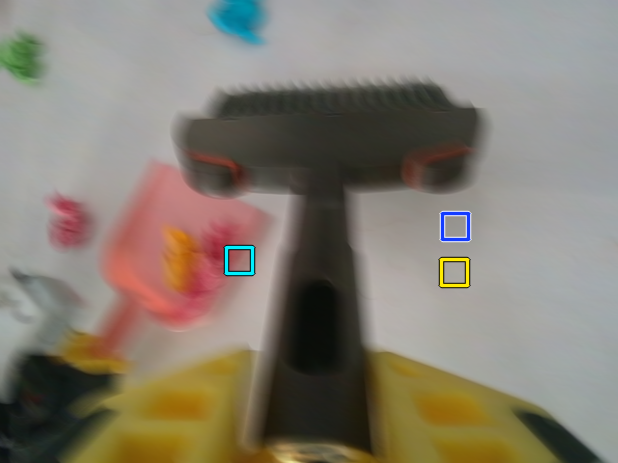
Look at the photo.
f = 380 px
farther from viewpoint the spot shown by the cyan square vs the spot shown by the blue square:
The spot shown by the cyan square
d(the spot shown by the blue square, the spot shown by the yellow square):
3.2 centimetres
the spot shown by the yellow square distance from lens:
25.6 centimetres
